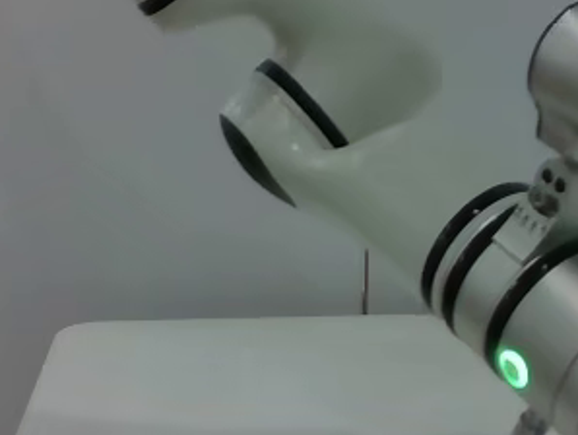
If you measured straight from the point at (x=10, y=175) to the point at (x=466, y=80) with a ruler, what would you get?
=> 0.358 m
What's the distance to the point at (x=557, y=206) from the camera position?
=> 0.424 m
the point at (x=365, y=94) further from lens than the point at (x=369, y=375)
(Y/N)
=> N
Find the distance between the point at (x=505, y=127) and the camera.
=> 0.915 m
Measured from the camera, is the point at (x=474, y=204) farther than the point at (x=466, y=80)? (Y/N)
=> N
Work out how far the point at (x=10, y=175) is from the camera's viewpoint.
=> 0.914 m
